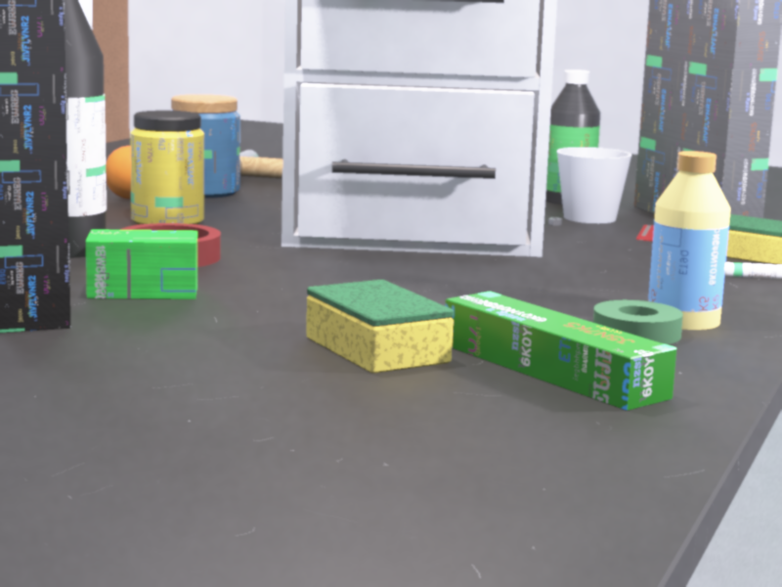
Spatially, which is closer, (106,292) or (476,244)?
(106,292)

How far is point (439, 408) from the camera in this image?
3.089 ft

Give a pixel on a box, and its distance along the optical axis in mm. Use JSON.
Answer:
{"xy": [142, 264], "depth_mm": 1192}

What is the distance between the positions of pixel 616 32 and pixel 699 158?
13.931ft

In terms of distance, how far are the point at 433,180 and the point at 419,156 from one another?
2.8cm

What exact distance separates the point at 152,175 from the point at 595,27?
12.934 ft

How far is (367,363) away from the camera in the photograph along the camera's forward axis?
1.014 meters

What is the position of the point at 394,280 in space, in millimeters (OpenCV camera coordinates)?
(3, -12, 1298)

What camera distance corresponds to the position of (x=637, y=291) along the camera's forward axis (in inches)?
50.72

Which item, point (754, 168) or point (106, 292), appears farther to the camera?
point (754, 168)

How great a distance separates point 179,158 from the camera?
1.470 meters

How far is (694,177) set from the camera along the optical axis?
1148mm

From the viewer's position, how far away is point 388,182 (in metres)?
1.396

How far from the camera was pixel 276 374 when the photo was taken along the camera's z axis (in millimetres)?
1004

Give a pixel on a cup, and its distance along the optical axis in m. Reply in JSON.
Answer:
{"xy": [591, 183], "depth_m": 1.586}

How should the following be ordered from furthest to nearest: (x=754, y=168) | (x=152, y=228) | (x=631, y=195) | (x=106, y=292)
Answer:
(x=631, y=195) → (x=754, y=168) → (x=152, y=228) → (x=106, y=292)

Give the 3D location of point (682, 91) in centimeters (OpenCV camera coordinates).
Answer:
(32.7, -22.7, 159.8)

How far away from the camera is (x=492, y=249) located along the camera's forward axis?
1.420m

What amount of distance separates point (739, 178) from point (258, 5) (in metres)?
2.972
